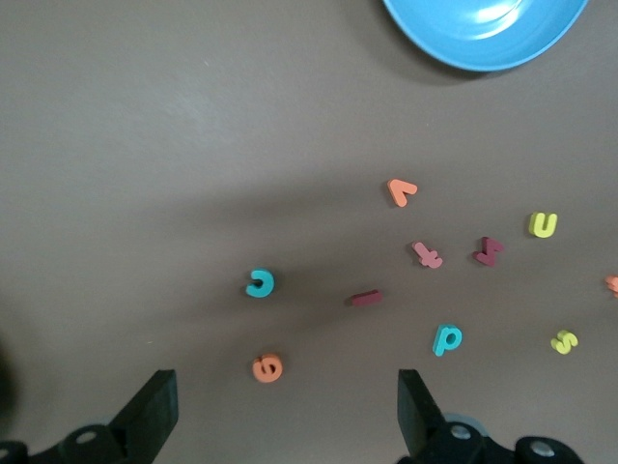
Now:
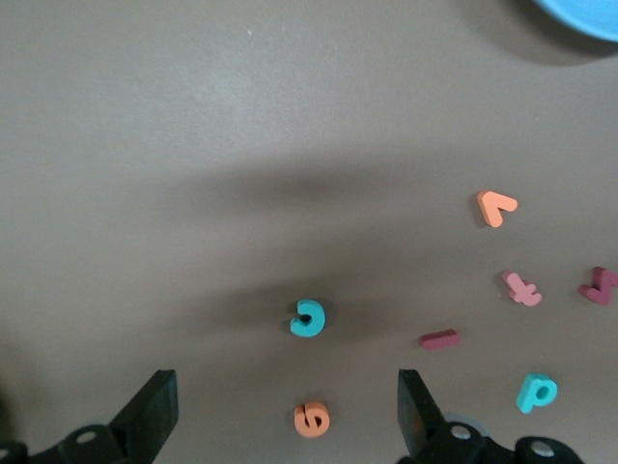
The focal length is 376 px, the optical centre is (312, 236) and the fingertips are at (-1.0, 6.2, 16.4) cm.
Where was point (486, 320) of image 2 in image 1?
[402, 281]
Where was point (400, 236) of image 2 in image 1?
[330, 216]
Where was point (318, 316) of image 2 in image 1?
[268, 280]
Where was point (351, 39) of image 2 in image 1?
[283, 67]
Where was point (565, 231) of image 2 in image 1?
[456, 209]
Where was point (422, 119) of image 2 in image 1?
[341, 126]
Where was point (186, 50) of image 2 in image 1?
[158, 76]
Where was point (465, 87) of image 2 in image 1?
[371, 101]
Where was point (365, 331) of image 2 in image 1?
[307, 292]
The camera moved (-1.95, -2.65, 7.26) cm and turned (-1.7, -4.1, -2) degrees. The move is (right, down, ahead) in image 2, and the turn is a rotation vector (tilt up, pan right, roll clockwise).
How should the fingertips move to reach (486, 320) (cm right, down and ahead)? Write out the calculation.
Same point in image 1: (402, 281)
Lens distortion: small
Corrected for the turn = (402, 281) rotated by (1.7, 4.1, 2) degrees = (429, 274)
Shift in x = 429 - 486 = -57 px
Pixels from centre = 429 - 312 = 117 px
Depth = (focal length * move right - pixels from centre * move ahead) / shift = (376 * (-1.95) - 117 * 7.26) / (-57) = (-733.2 - 849.42) / (-57) = -1582.62 / (-57) = 27.8 cm
Right of the camera ~ 13.0 cm
Down from the camera ~ 6.3 cm
Offset = (right, down, depth) - fingertips = (13.0, 6.3, 27.8) - (-1.0, 6.2, 16.4) = (14.0, 0.1, 11.4) cm
Would closing now pinch that exact spot? no
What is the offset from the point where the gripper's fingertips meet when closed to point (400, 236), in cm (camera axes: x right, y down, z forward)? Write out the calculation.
Same point in image 1: (330, 216)
Lens distortion: small
Corrected for the turn = (330, 216) rotated by (1.7, 4.1, 2) degrees = (358, 206)
Shift in x = 358 - 400 = -42 px
Pixels from centre = 358 - 312 = 46 px
Depth = (focal length * move right - pixels from centre * move ahead) / shift = (376 * (-1.95) - 46 * 7.26) / (-42) = (-733.2 - 333.96) / (-42) = -1067.16 / (-42) = 25.4 cm
Right of the camera = (x - centre x) * depth / focal length = (400 - 312) * 25.4 / 376 = 5.9 cm
Down from the camera = (y - centre y) * depth / focal length = (236 - 236) * 25.4 / 376 = 0.0 cm
Offset = (right, down, depth) - fingertips = (5.9, 0.0, 25.4) - (-1.0, 6.2, 16.4) = (6.9, -6.2, 9.0) cm
Would closing now pinch that exact spot? no
